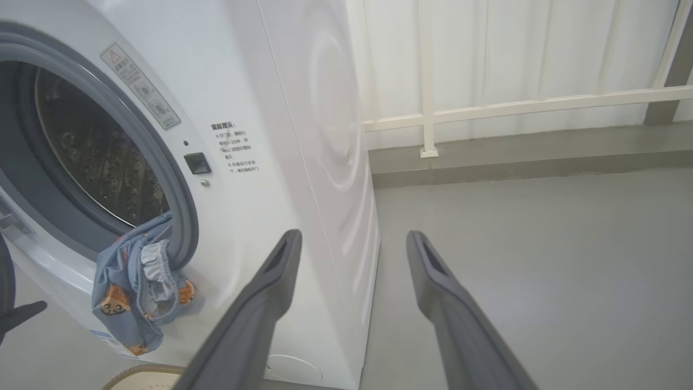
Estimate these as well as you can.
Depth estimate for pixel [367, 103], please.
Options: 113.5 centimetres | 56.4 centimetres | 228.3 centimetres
113.5 centimetres
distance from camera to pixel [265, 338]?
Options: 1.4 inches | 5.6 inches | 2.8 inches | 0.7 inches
2.8 inches
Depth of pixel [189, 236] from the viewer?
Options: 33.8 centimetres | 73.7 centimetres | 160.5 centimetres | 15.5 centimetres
33.8 centimetres
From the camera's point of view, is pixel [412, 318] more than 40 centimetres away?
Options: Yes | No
Yes
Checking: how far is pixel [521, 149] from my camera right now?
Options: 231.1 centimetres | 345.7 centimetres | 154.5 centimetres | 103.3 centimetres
103.3 centimetres
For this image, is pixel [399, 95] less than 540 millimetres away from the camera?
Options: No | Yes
No
